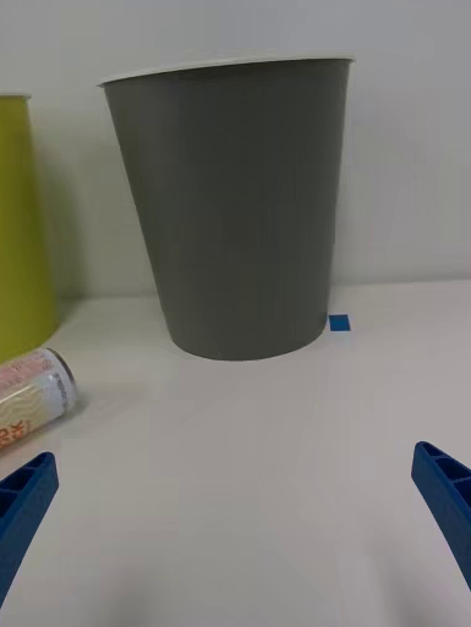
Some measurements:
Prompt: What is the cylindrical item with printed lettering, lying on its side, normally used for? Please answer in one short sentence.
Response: It is normally used to hold a drink.

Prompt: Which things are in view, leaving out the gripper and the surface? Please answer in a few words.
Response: Two bins, a can and a small blue square

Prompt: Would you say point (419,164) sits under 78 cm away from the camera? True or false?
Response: True.

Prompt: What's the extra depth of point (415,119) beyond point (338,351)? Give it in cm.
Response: 7.1 cm.

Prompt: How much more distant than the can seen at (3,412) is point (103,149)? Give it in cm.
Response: 21.2 cm.

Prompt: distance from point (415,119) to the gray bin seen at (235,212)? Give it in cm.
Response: 25.8 cm.

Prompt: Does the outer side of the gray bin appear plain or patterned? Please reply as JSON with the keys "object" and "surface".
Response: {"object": "gray bin", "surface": "plain"}

